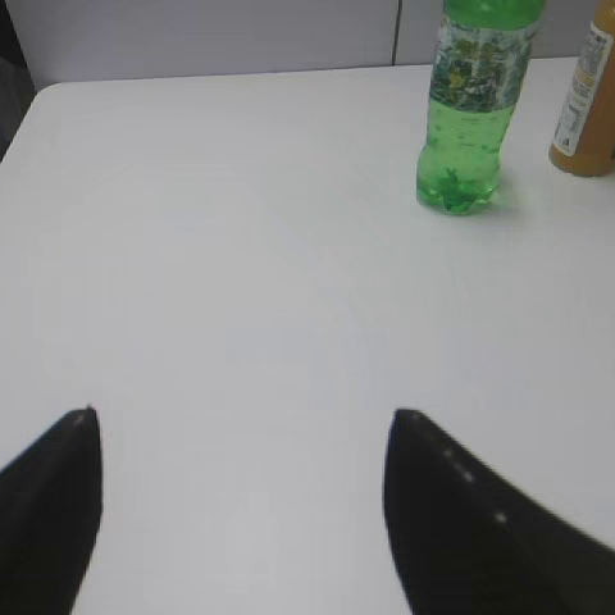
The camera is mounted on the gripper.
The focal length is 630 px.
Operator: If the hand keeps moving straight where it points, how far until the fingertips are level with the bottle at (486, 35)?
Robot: About 29.3 centimetres
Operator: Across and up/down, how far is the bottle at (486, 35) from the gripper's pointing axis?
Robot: Right: 14.4 centimetres and up: 8.2 centimetres
